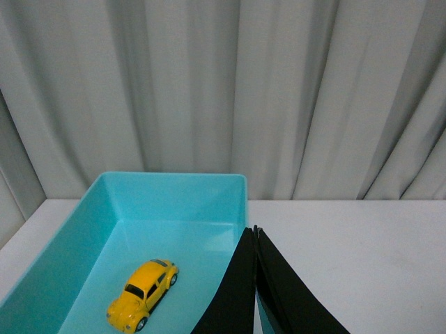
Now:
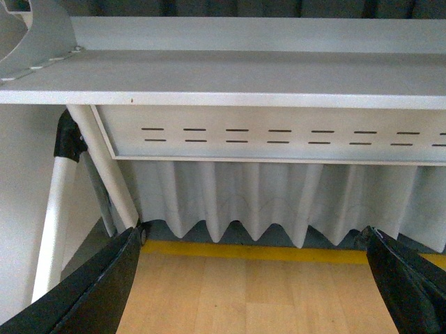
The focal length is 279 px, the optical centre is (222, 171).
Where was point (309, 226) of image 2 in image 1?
hidden
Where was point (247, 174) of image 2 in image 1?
hidden
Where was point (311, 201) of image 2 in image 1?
hidden
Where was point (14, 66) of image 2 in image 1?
out of view
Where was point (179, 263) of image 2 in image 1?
hidden
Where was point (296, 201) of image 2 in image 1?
hidden
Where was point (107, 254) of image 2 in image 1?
on the gripper
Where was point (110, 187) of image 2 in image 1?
hidden
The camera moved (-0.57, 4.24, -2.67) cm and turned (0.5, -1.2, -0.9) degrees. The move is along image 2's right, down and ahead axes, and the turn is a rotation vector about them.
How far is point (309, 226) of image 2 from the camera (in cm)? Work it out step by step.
Match in image 1: hidden, so can't triangulate
Estimated depth: about 81.4 cm
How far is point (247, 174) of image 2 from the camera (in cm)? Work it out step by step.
Match in image 1: hidden, so can't triangulate
Estimated depth: about 67.1 cm
